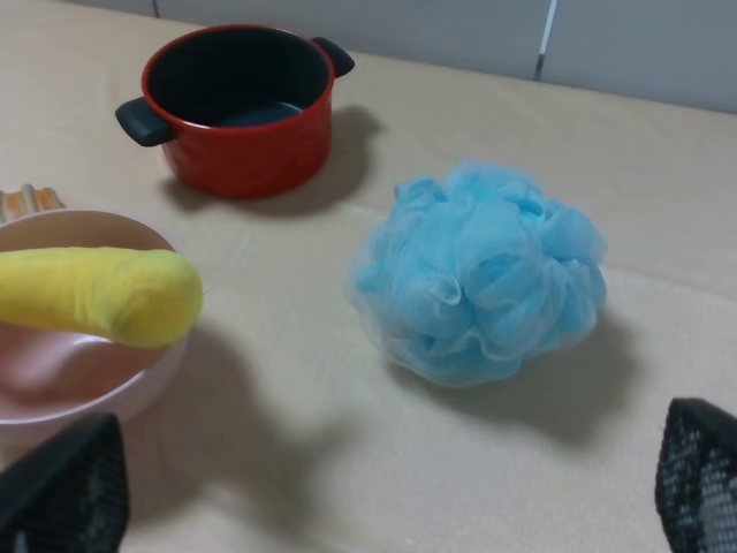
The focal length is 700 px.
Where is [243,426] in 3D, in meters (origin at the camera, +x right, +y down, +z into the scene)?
(-0.076, 0.089, 0.418)

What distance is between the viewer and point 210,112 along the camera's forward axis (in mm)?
610

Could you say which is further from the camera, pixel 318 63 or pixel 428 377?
pixel 318 63

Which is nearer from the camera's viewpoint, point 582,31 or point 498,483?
point 498,483

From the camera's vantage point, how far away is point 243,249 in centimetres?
51.4

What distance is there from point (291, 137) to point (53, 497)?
0.444m

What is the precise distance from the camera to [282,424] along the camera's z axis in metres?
0.420

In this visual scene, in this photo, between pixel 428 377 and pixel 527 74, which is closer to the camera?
pixel 428 377

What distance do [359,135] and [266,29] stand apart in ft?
0.376

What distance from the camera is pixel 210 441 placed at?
41.1 cm

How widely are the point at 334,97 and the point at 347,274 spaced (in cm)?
21.8

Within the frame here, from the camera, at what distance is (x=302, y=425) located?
42.0cm

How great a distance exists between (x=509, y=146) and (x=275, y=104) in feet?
0.686

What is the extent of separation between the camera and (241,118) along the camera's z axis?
615 millimetres

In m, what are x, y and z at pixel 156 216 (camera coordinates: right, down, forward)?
(-0.163, -0.046, 0.534)

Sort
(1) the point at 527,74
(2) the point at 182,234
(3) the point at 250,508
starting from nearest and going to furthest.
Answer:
(3) the point at 250,508
(2) the point at 182,234
(1) the point at 527,74

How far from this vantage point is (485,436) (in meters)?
0.419

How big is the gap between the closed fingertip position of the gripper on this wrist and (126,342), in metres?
0.220

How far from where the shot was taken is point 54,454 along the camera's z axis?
100 millimetres

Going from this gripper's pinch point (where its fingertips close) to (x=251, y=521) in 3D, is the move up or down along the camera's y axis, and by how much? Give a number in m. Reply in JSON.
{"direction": "down", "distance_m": 0.102}

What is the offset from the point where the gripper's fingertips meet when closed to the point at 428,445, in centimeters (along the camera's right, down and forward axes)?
(3.2, 6.9, 29.3)

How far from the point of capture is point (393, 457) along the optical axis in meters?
0.408

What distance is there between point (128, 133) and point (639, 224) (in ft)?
1.275

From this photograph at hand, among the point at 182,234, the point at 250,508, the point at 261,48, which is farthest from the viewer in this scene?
the point at 261,48

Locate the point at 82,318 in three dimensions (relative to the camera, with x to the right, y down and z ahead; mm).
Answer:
(-155, 22, 380)

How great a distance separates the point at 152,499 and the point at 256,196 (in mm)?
247

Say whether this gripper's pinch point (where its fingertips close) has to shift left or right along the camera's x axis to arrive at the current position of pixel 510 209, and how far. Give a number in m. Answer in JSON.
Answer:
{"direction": "right", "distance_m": 0.074}
